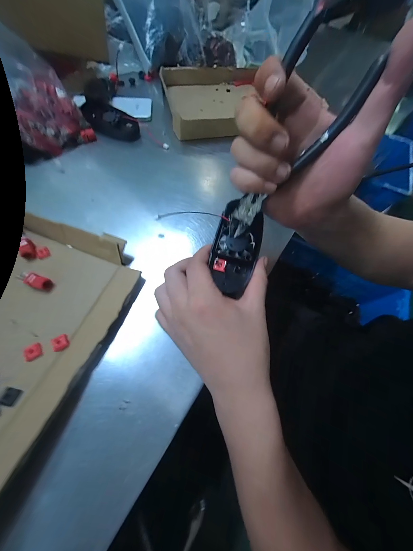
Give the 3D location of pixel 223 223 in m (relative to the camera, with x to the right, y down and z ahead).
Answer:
(0.019, -0.057, 0.213)

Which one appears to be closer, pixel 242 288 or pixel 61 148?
pixel 242 288

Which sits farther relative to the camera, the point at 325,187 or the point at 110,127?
the point at 110,127

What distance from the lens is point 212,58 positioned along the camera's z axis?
0.485 metres

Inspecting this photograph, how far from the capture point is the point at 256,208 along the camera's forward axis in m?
0.186

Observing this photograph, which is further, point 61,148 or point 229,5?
point 229,5

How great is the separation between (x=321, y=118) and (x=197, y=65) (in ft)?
1.675

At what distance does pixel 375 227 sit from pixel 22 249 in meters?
0.413

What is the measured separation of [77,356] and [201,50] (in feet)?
2.206

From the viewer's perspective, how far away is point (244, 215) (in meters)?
0.191

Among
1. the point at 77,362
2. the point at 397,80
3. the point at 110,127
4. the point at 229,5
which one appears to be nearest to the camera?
the point at 397,80

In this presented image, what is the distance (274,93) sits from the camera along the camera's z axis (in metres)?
0.123

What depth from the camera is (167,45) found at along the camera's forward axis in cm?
46.3

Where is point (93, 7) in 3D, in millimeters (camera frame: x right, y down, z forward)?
(-251, -593, 424)

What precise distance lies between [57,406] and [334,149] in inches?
12.28

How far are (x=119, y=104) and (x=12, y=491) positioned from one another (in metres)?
0.597

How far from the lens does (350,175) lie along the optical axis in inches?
6.02

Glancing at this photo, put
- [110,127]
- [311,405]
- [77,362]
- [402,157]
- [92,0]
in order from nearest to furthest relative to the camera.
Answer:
[77,362], [311,405], [110,127], [92,0], [402,157]

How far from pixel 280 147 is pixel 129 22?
2.074 feet

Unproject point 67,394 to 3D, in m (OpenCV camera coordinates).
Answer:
(-0.125, 0.108, 0.173)

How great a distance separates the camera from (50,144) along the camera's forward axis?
323 millimetres

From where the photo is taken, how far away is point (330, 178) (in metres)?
0.159

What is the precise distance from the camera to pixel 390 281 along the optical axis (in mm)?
288
